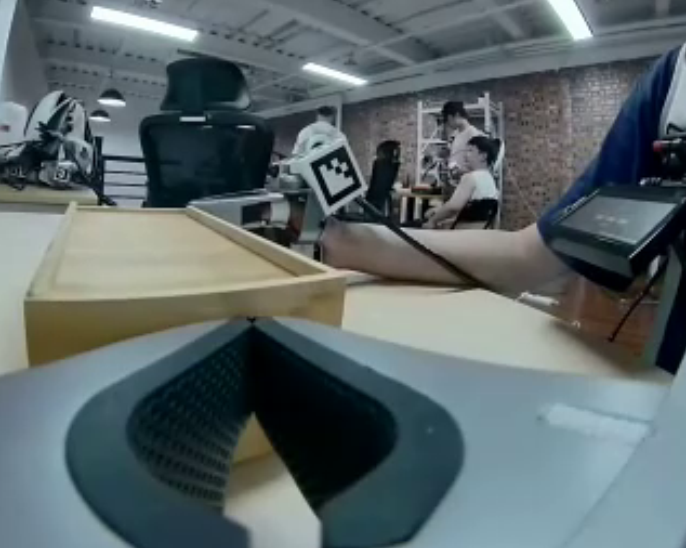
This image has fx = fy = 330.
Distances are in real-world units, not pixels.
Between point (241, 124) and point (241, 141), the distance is 4.8 cm.
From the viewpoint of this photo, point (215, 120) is 74.4 cm away.
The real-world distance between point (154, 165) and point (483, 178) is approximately 202.0 cm.
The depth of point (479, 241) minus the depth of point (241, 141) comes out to -39.3 cm.
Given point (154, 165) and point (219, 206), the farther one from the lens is point (154, 165).
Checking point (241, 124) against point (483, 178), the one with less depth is point (241, 124).
